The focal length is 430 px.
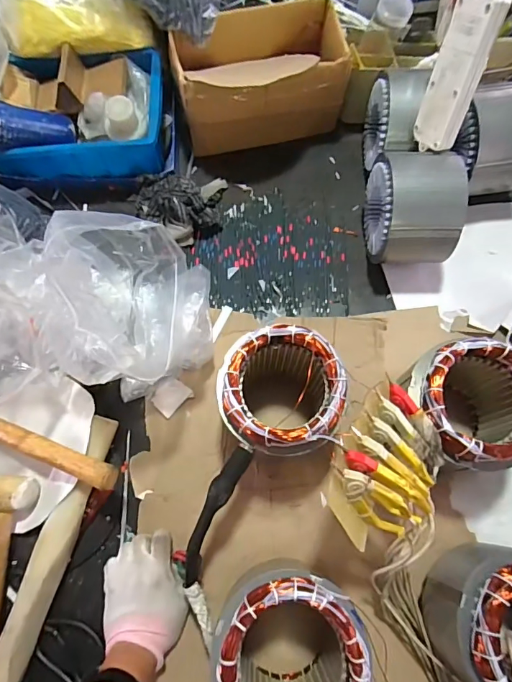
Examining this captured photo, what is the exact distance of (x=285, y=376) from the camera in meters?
0.621

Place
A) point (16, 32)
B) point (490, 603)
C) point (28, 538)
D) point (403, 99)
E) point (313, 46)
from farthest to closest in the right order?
point (313, 46), point (16, 32), point (403, 99), point (28, 538), point (490, 603)

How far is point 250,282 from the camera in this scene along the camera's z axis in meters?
0.709

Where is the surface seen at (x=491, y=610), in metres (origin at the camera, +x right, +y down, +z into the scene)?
(0.228, 0.261, 0.401)

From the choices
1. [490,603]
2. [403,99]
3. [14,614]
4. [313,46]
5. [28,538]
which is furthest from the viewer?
[313,46]

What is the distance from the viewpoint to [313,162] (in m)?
0.808

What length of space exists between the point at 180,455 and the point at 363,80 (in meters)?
0.684

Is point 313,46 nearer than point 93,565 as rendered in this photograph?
No

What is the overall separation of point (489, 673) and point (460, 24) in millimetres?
721

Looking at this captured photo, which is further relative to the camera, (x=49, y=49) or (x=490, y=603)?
(x=49, y=49)

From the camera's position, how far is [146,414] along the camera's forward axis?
0.631 m

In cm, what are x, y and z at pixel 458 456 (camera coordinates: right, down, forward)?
(22.3, 12.8, 46.4)

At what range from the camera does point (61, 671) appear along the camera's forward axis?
51.8 cm

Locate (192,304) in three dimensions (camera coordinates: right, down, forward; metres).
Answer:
(-0.081, -0.046, 0.546)

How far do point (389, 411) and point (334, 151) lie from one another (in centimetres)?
56.7

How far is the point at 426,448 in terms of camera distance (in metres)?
0.436

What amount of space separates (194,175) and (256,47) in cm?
24.1

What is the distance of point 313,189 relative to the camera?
77.6 centimetres

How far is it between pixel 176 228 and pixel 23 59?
0.397m

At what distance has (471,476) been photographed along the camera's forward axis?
1.937ft

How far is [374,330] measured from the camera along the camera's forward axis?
2.186 ft

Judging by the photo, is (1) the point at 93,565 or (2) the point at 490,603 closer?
(2) the point at 490,603

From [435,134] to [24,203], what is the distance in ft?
2.067
